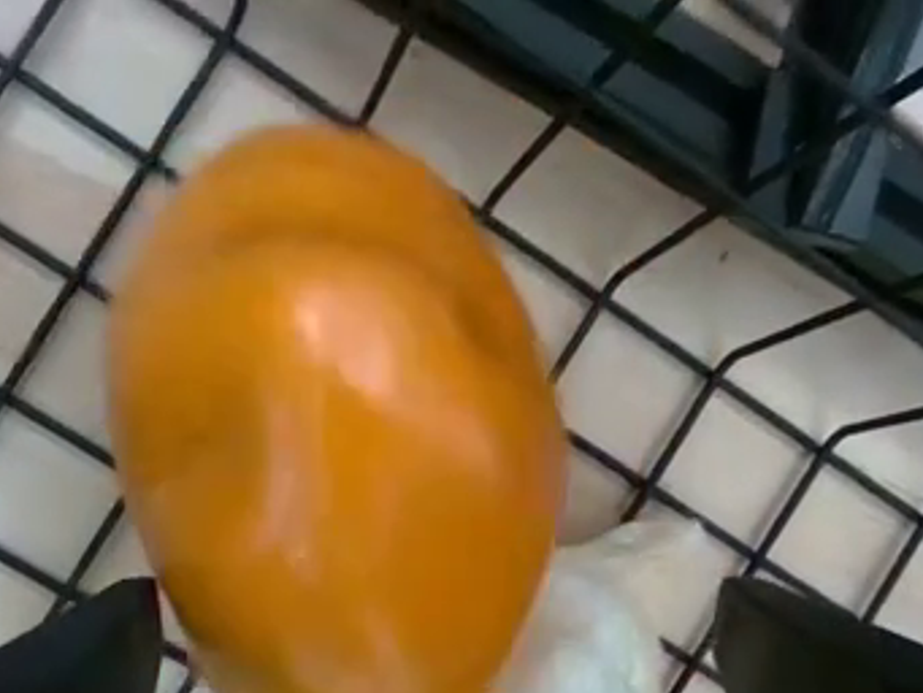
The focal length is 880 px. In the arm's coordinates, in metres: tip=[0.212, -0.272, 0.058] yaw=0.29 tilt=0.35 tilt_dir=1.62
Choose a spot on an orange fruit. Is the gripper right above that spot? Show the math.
Orange fruit: pixel (334, 442)
Spot straight below the gripper: (462, 625)
Gap right in the picture ≈ -0.016 m
Gap up in the picture ≈ 0.023 m
Picture right, in the arm's axes = (cos(yaw), sin(yaw)) = (cos(0.29), sin(0.29)) = (0.958, 0.286)
Picture up, in the arm's axes = (-sin(yaw), cos(yaw)) = (-0.286, 0.958)
Move = gap right × picture right + gap up × picture up = -0.016 × (0.958, 0.286) + 0.023 × (-0.286, 0.958) = (-0.022, 0.017) m
Target = tip + move = (0.212, -0.272) + (-0.022, 0.017) = (0.190, -0.255) m
Length of the move = √((-0.022)² + 0.017²) = 0.028 m
Lined up (within 0.02 m)? 0.028 ≥ 0.02, so no
